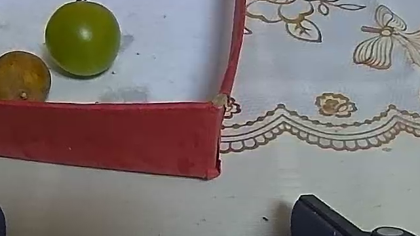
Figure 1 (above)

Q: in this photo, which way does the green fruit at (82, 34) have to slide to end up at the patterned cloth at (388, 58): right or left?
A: right
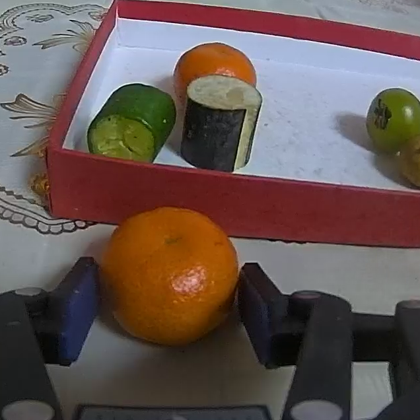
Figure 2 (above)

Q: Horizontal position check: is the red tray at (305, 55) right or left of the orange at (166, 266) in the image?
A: right
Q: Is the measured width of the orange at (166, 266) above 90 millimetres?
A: no
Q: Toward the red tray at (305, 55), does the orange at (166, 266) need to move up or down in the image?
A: up
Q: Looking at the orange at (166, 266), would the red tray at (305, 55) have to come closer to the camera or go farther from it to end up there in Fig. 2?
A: closer
